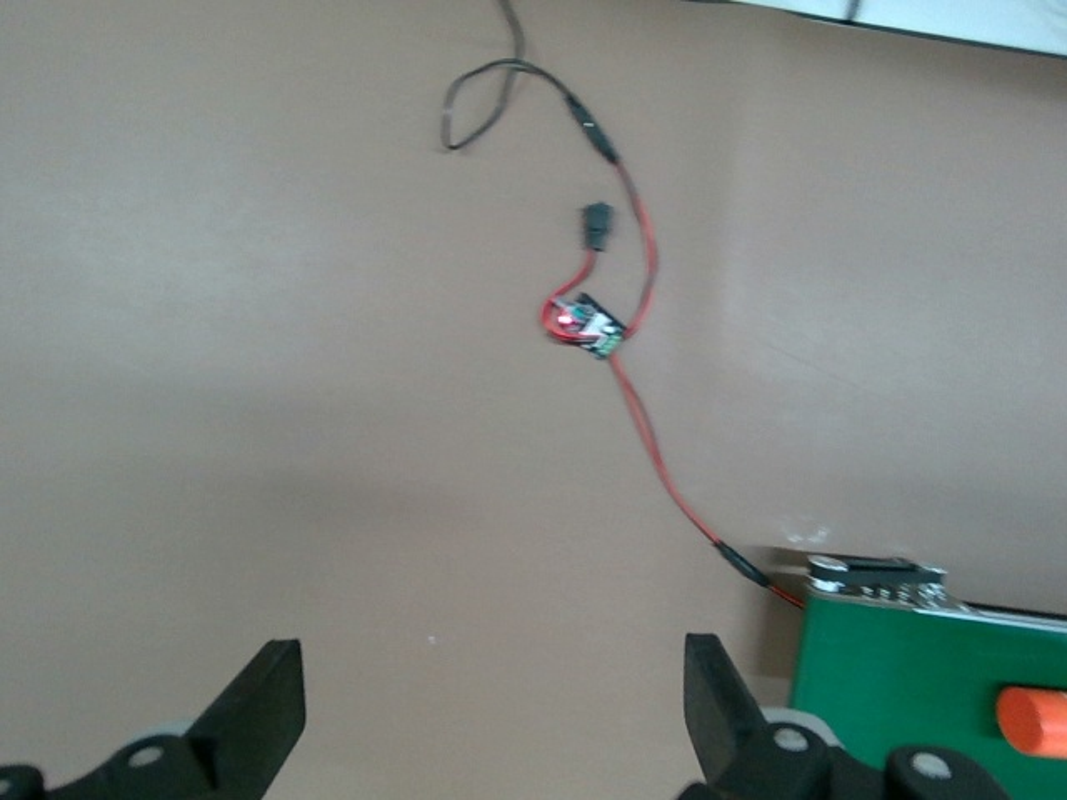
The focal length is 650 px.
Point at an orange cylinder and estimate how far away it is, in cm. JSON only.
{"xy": [1031, 715], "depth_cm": 48.2}
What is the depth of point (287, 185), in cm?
53.8
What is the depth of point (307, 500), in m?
0.561
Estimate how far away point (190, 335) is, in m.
0.549
